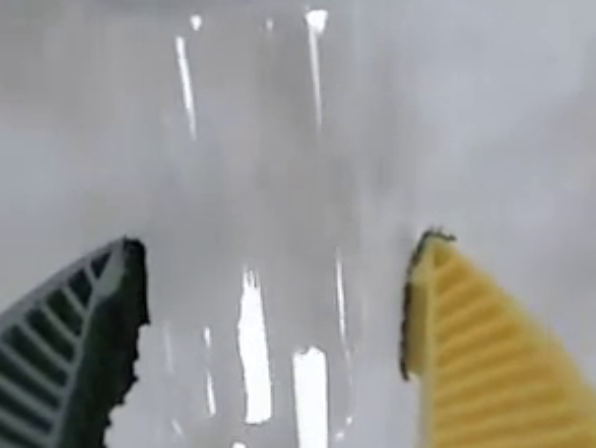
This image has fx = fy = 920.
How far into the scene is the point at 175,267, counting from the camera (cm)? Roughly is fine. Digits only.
15

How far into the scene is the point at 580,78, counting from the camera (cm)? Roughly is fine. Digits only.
15

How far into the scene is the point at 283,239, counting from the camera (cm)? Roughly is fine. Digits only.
15

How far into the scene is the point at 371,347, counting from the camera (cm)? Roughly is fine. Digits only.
17

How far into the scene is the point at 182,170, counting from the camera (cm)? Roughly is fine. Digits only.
15

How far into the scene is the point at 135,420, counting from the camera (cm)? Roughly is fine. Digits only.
16

